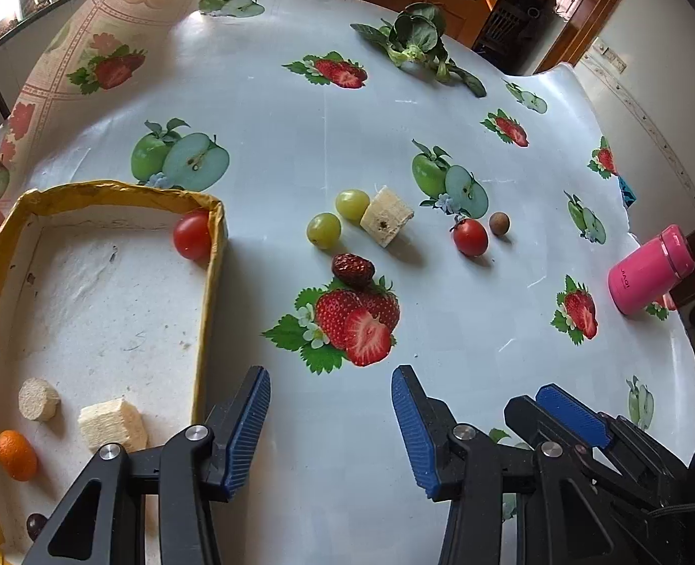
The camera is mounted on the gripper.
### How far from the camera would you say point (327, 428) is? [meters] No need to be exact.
Point (327, 428) sits about 0.17 meters away.

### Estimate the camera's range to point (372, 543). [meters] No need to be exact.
Looks like 0.14 meters.

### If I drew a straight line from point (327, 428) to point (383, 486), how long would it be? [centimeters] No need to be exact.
My estimate is 5 centimeters.

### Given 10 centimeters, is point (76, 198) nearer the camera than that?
no

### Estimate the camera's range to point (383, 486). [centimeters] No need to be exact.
Approximately 16 centimeters.

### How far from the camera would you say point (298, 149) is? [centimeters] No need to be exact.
The depth is 24 centimeters.

